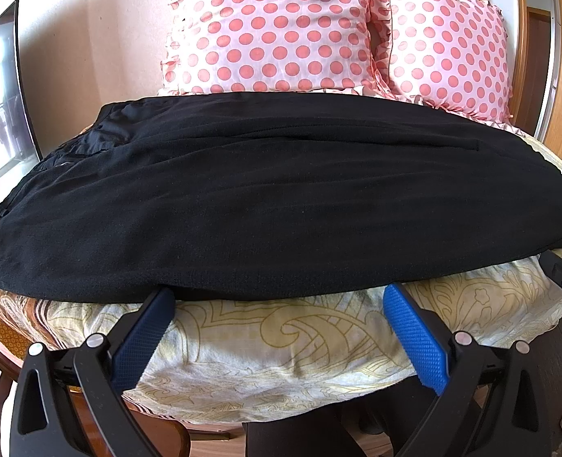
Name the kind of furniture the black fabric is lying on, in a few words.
a bed
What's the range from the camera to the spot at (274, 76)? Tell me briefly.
I'd say 42.1 centimetres.
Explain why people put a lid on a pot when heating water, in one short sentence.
A lid traps heat and steam, so the water boils faster.
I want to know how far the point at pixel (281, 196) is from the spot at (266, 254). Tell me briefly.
Close to 4.9 centimetres.
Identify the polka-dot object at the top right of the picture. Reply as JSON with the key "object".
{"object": "pillow"}
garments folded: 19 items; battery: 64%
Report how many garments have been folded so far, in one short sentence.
19 items have been folded so far.
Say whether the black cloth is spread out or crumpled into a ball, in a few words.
spread out
